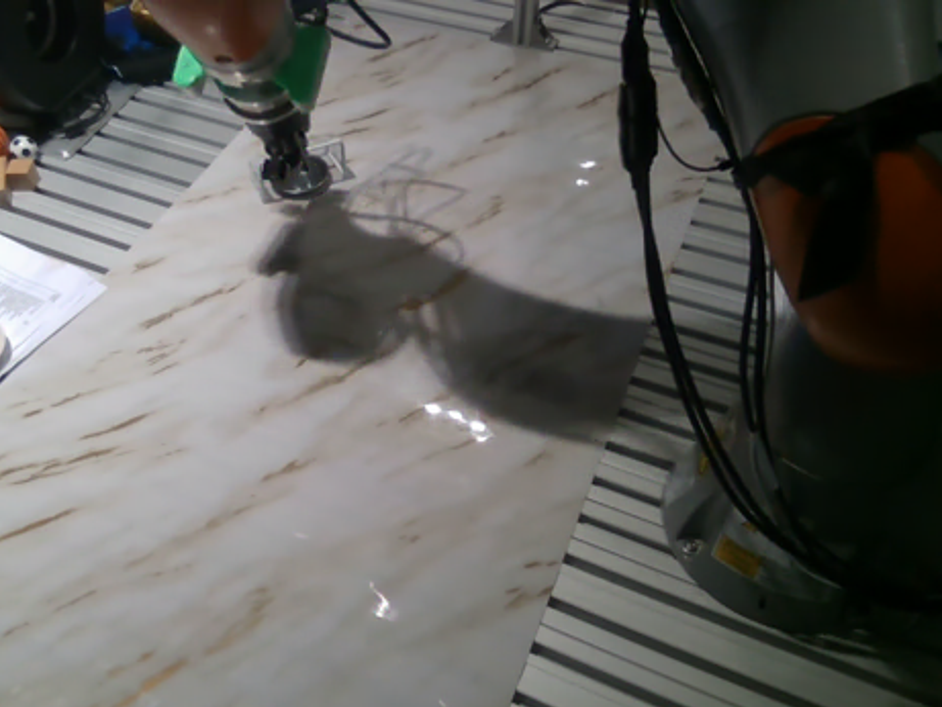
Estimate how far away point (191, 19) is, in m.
0.748
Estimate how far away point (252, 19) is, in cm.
76.1
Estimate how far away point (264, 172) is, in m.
1.031
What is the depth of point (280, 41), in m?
0.837
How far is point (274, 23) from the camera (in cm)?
80.0
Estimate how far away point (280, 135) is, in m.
0.992
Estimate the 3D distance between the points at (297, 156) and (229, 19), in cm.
31.9
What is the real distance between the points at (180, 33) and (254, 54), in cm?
7.1
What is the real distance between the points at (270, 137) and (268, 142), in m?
0.010
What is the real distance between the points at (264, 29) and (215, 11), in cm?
6.2
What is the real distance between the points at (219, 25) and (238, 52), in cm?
5.0
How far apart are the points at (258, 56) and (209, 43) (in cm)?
5.5
